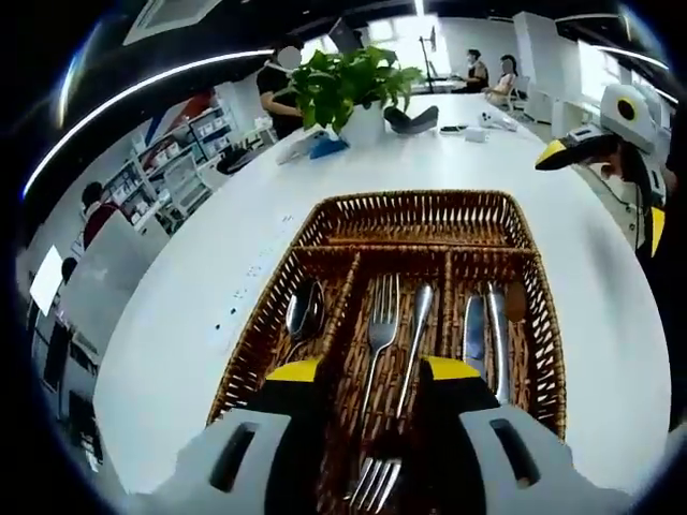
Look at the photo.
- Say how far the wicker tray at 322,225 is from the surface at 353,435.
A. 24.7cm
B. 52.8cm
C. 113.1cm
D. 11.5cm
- A. 24.7cm
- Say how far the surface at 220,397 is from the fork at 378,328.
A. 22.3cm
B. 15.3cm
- B. 15.3cm
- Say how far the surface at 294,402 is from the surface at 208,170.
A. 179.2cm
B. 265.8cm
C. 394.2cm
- B. 265.8cm
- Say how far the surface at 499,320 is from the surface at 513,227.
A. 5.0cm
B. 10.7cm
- B. 10.7cm
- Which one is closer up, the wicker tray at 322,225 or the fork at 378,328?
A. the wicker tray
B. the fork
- B. the fork
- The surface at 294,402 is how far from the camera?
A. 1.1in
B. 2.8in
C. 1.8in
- B. 2.8in
